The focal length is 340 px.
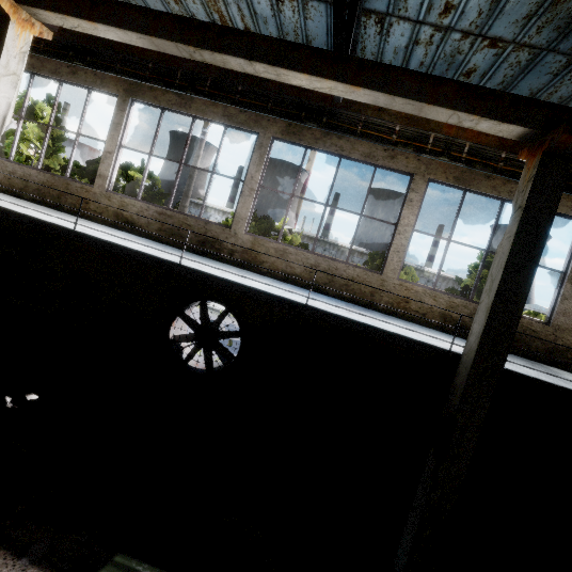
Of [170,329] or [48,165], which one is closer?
[170,329]

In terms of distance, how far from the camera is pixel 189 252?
362 inches

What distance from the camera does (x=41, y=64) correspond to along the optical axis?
943 centimetres

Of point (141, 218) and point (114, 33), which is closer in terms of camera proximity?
point (114, 33)

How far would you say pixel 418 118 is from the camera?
8099mm

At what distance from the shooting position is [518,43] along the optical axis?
5625 millimetres

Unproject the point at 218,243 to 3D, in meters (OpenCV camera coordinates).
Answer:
(-1.79, -1.14, 9.06)

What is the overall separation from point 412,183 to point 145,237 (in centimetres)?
714

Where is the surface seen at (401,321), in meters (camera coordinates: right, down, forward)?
(2.75, 0.83, 8.09)

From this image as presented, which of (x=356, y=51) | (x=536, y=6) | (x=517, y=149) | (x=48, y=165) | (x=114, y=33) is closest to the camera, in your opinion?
(x=536, y=6)

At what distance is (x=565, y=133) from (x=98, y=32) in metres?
8.14

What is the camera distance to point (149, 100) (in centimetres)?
905

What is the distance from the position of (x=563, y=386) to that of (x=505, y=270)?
2.40 meters

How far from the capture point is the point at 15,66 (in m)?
6.52

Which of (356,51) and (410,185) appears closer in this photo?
(356,51)

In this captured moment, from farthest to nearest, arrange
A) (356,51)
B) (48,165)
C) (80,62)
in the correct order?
(48,165) → (80,62) → (356,51)

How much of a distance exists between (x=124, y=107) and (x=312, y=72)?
6250 mm

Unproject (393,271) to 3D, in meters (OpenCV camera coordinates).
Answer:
(2.68, -0.38, 8.46)

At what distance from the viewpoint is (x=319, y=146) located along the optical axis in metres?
8.49

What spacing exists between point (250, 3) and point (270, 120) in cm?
245

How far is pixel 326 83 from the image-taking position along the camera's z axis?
18.3ft

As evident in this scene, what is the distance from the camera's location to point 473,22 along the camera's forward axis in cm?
550

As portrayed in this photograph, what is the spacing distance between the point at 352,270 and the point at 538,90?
212 inches
